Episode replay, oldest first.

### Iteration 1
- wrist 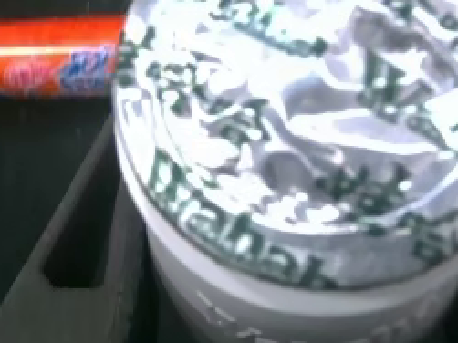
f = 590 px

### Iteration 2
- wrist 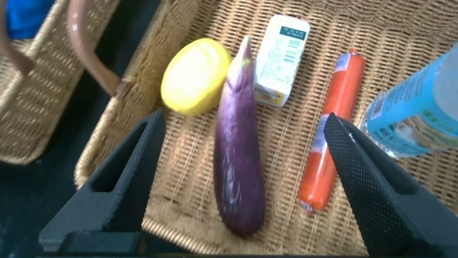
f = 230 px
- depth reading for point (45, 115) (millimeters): 251
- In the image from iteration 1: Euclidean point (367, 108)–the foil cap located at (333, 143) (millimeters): 6
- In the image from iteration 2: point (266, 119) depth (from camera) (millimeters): 258
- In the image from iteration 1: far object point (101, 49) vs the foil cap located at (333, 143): point (101, 49)
